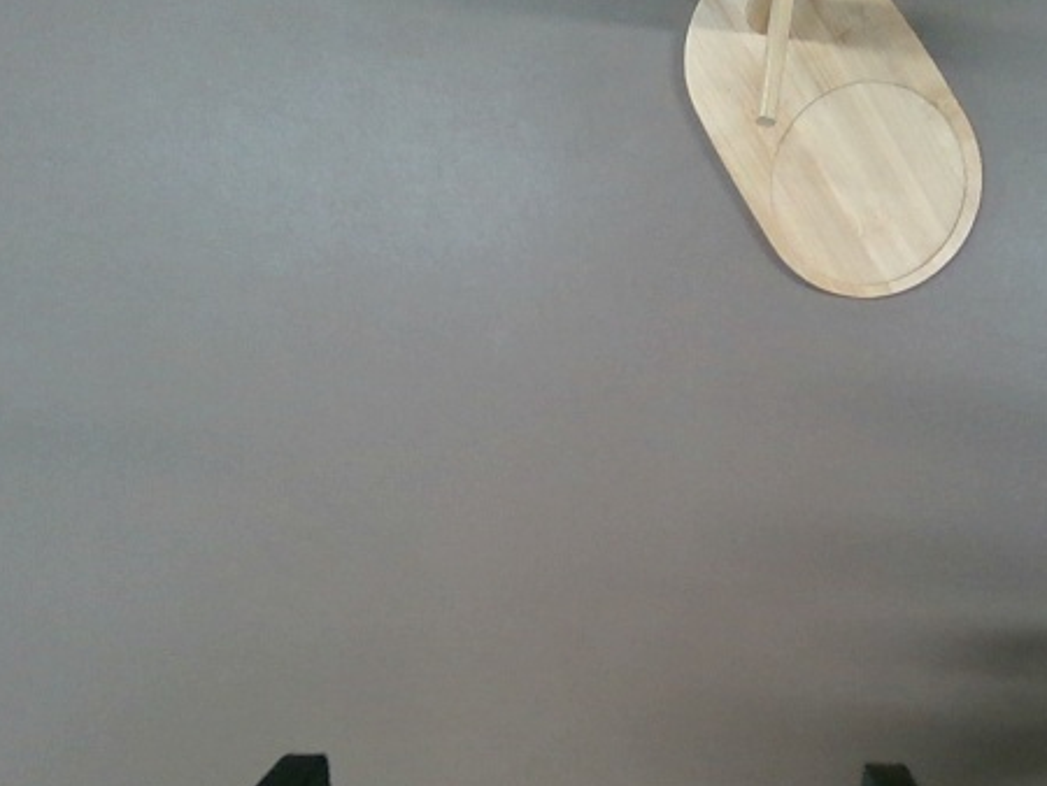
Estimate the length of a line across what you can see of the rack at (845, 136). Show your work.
Real size ≈ 14.0 cm
Edges: (708, 132), (934, 61)
Apparent size = √((934 - 708)² + (132 - 61)²) = 237 px
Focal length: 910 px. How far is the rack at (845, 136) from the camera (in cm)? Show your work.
Depth = focal length × real size / apparent size = 910 × 14.0 / 237 = 53.8 cm
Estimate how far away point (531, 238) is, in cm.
57.0
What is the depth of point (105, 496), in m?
0.612
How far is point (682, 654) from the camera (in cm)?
62.7
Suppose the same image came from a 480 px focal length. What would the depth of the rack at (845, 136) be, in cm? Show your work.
Depth = focal length × real size / apparent size = 480 × 14.0 / 237 = 28.4 cm
